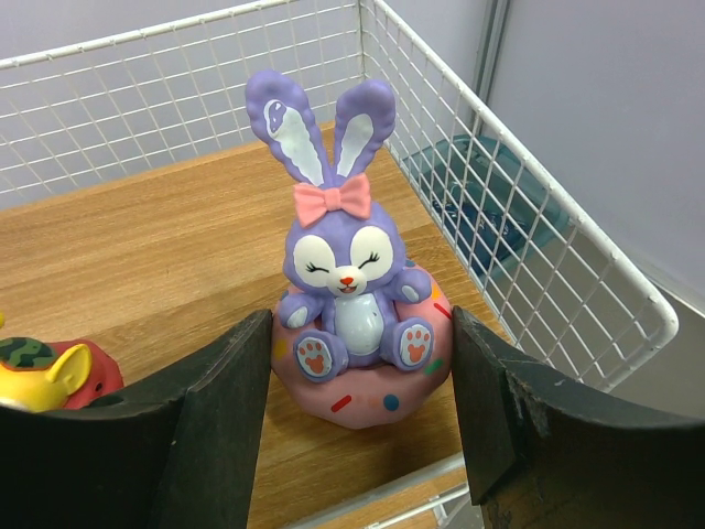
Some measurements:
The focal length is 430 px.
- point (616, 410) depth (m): 0.07
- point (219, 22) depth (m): 0.43
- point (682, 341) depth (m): 0.59
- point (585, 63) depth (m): 0.62
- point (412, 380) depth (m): 0.13
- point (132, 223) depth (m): 0.21
